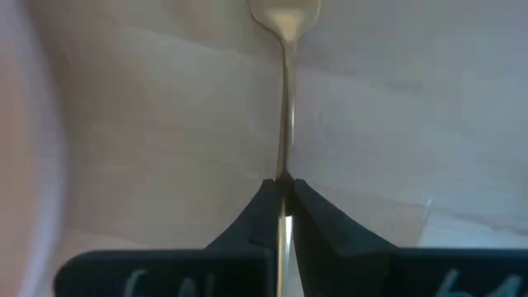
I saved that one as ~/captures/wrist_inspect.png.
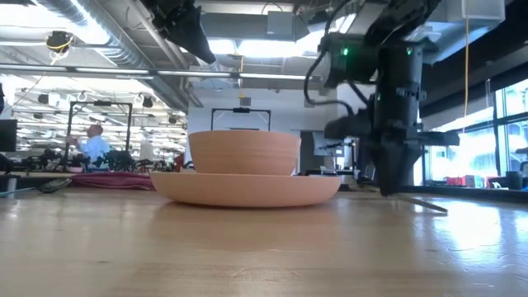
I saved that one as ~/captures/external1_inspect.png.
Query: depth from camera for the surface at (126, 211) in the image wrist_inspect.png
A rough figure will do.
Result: 130 mm
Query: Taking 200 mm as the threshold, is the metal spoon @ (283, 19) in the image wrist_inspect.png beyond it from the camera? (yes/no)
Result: no
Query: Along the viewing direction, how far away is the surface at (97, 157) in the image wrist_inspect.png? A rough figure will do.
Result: 125 mm
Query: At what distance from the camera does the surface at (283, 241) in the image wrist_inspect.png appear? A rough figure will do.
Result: 122 mm
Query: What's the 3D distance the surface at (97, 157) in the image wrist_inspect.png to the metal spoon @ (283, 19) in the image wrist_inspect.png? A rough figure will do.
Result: 106 mm
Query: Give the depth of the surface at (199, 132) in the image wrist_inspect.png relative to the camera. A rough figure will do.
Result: 126 mm
